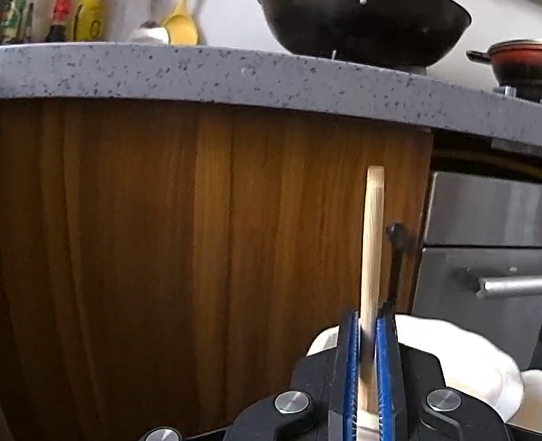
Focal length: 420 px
farther from camera (the point at (540,52) vs the point at (226,108)): The point at (540,52).
estimated depth of the point at (324,83): 32 centimetres.
the point at (113,211) z distance from camera: 35 centimetres.
distance camera to the point at (110,33): 80 centimetres.
